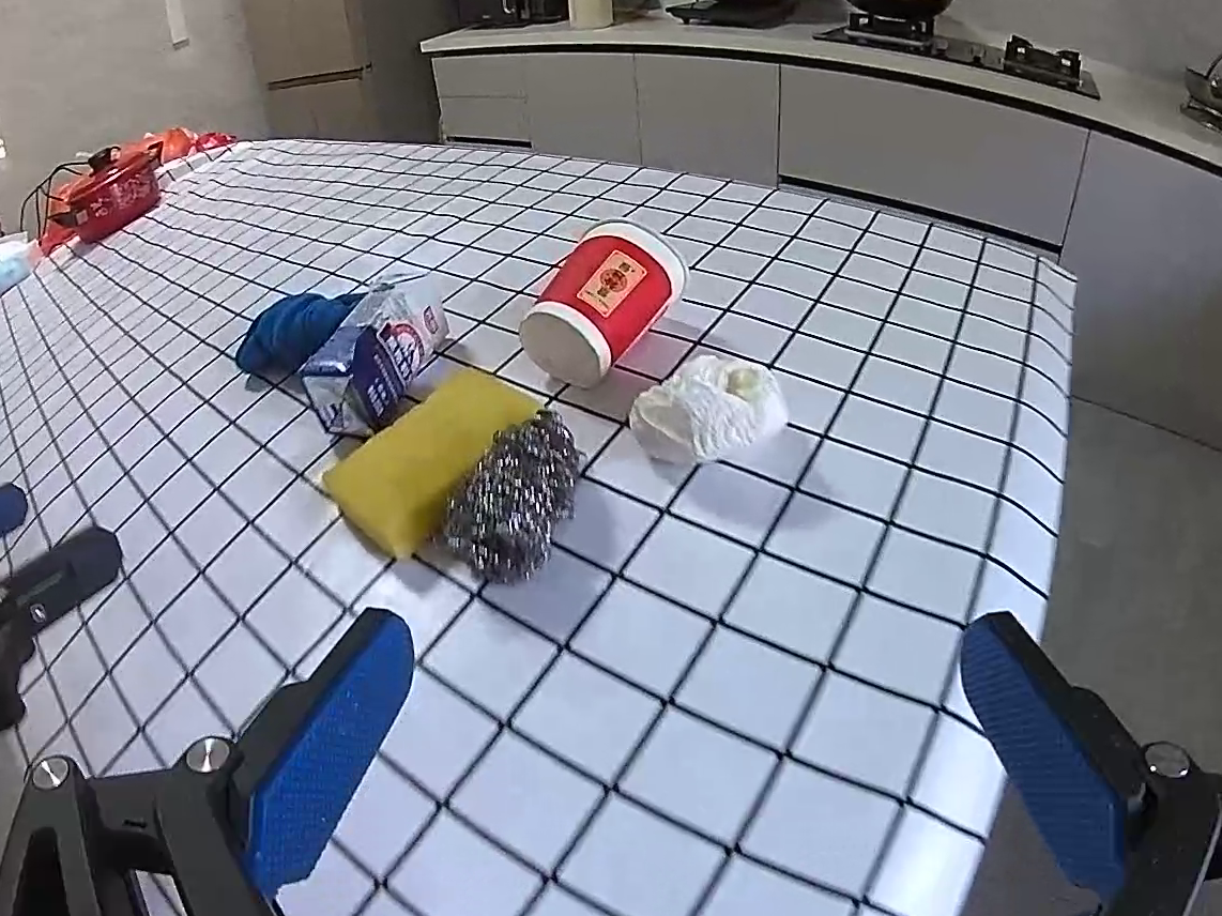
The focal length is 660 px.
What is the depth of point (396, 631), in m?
0.102
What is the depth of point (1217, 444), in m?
1.405
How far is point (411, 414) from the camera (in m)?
0.306
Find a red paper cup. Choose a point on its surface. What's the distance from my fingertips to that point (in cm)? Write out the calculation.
Where the fingertips would meet: at (690, 607), depth ≈ 12.9 cm
Red paper cup: at (615, 284), depth ≈ 33.5 cm
Ahead = object depth − fingertip depth = 33.5 − 12.9 = 20.6 cm
Right of the fingertips ≈ -3.7 cm
Down from the fingertips ≈ -11.0 cm
Straight-line distance = √(ahead² + right² + down²) = √(20.6² + (-3.7)² + (-11.0)²) = 23.6 cm
